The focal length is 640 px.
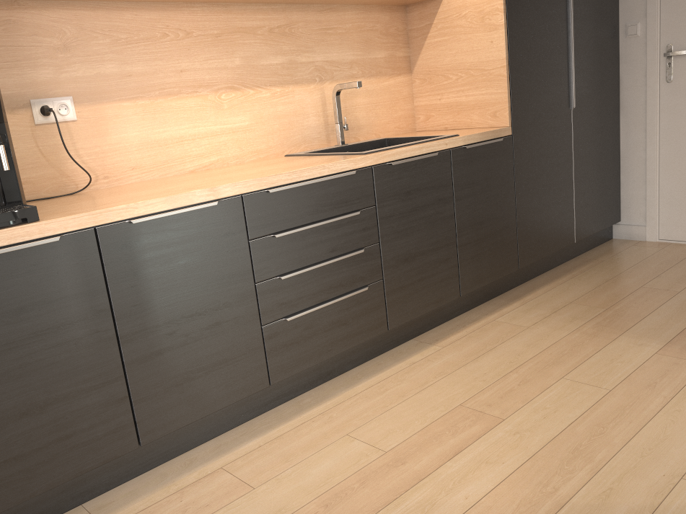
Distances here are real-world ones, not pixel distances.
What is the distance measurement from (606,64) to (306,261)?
248 centimetres

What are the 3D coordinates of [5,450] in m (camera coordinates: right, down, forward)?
(-0.89, 0.51, 1.68)

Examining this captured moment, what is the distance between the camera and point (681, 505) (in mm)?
1605

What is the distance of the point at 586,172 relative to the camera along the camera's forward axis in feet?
12.2

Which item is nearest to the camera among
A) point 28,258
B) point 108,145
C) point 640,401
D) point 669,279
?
point 28,258

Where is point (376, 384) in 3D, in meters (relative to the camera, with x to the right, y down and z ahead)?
(0.13, 0.49, 2.45)

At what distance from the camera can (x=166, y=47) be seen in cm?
250

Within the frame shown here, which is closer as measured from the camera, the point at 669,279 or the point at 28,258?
the point at 28,258

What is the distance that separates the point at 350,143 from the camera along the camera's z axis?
3107 mm

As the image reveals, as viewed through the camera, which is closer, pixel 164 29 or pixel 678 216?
pixel 164 29

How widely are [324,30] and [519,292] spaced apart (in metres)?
1.64

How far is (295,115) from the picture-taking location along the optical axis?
2969mm

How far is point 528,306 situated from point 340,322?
3.62 ft

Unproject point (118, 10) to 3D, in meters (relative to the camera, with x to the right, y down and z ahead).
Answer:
(-0.83, -0.91, 2.35)

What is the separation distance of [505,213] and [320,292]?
1.24 meters

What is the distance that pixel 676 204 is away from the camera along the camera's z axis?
12.6 ft

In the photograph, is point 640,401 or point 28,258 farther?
point 640,401

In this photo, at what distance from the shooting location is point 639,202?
3996 mm

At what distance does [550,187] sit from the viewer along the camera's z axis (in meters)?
3.45

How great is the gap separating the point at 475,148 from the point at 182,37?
1.37 m

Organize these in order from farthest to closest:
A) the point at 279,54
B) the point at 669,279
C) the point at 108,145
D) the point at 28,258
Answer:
the point at 669,279
the point at 279,54
the point at 108,145
the point at 28,258

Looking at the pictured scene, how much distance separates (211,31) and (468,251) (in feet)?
4.90

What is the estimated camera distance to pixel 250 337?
86.2 inches
